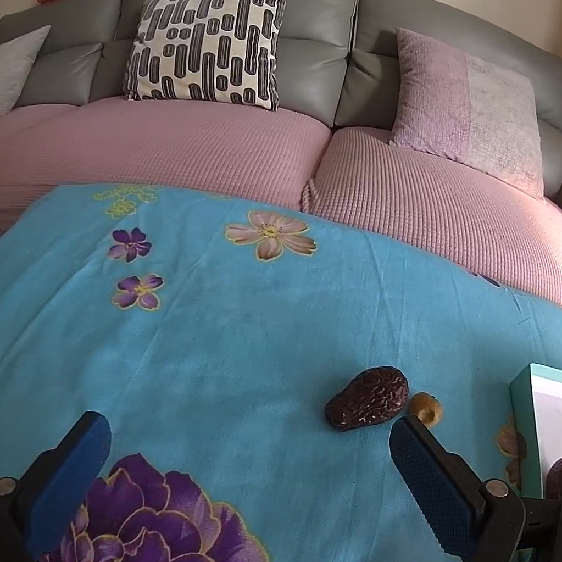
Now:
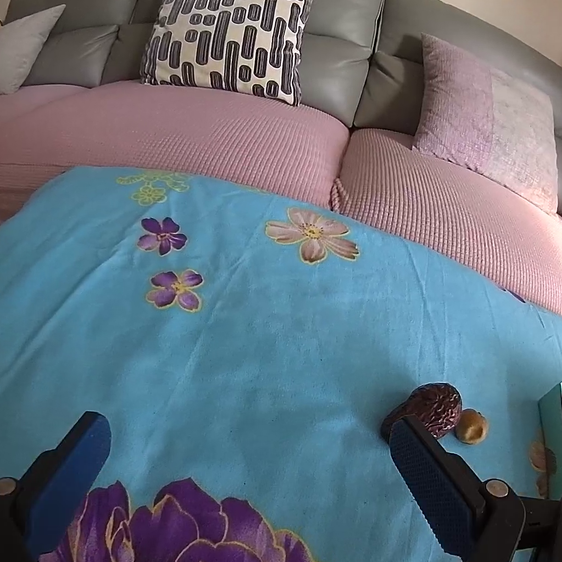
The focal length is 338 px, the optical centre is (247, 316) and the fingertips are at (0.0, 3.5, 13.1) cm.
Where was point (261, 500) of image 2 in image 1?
[201, 475]
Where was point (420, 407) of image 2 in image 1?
[360, 391]
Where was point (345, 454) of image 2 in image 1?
[286, 436]
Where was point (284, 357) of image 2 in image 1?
[230, 348]
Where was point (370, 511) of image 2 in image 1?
[308, 490]
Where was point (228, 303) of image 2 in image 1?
[184, 301]
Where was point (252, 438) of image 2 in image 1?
[196, 420]
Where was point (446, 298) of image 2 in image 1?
[406, 286]
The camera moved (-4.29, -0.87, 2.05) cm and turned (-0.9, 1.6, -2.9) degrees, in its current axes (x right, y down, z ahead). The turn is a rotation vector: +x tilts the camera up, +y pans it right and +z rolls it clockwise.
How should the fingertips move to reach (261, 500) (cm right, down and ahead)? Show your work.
In image 1: (201, 475)
Lens distortion: too large to triangulate
Depth: about 15.5 cm
Right of the camera: about 0.7 cm
Down from the camera: about 9.4 cm
Offset = (right, down, depth) - fingertips = (0.7, 9.4, 15.5) - (0.0, 3.5, 13.1) = (0.7, 5.9, 2.4) cm
Would closing now pinch that exact spot? no
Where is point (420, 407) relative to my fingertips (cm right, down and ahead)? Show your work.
In image 1: (360, 391)
Lens distortion: too large to triangulate
Depth: about 18.1 cm
Right of the camera: about 10.5 cm
Down from the camera: about 5.6 cm
Offset = (right, down, depth) - fingertips = (10.5, 5.6, 18.1) - (0.0, 3.5, 13.1) = (10.5, 2.1, 5.0) cm
Would closing now pinch that exact spot? no
